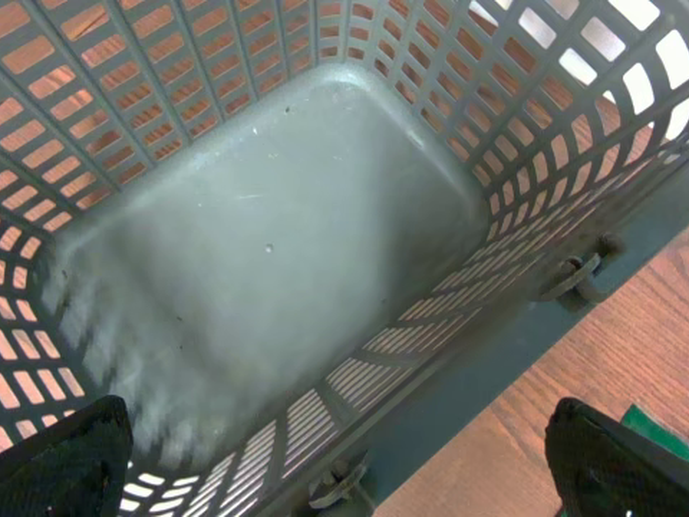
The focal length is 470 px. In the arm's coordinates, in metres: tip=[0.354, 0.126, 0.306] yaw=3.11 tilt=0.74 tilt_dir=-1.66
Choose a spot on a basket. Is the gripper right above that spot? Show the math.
Basket: at (261, 244)
Going straight down, the gripper lands at: (310, 403)
Error right in the image ≈ -0.045 m
Error up in the image ≈ 0.130 m
Image right, in the arm's axes = (cos(yaw), sin(yaw)) = (cos(3.11), sin(3.11)) = (-1.000, 0.032)
Image up, in the arm's axes = (-sin(yaw), cos(yaw)) = (-0.032, -1.000)
Move = error right × image right + error up × image up = -0.045 × (-1.000, 0.032) + 0.130 × (-0.032, -1.000) = (0.041, -0.131) m
New position = tip + move = (0.354, 0.126) + (0.041, -0.131) = (0.395, -0.005) m
Distance to move = √(0.041² + (-0.131)²) = 0.137 m
Lined up (within 0.02 m)? 0.137 ≥ 0.02, so no
